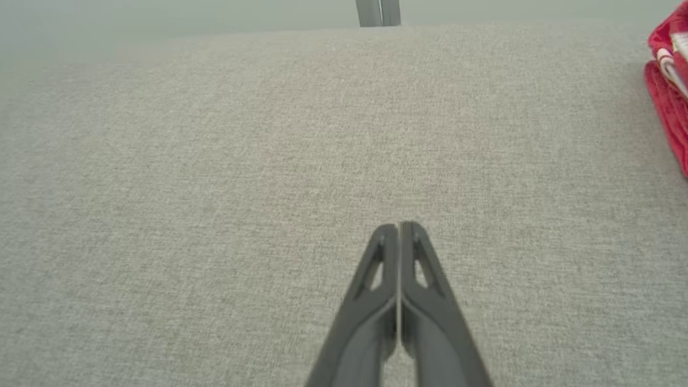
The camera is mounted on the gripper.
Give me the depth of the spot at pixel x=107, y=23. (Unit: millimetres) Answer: 752 millimetres.
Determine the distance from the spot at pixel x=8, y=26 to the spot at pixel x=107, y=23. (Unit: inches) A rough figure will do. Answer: 8 inches.
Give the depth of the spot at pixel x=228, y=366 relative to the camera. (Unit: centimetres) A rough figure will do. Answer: 17 centimetres.
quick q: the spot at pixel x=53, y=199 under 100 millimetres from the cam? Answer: No.
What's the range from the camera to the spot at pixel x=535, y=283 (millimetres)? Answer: 168 millimetres.
